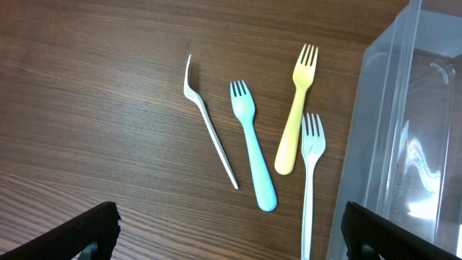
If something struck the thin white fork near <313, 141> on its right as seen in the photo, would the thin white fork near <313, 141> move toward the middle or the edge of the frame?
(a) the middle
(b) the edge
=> a
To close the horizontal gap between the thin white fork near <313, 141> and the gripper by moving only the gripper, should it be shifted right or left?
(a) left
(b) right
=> b
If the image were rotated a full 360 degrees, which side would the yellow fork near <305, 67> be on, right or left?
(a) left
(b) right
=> b
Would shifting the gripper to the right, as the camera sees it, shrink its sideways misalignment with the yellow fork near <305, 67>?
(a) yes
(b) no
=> a
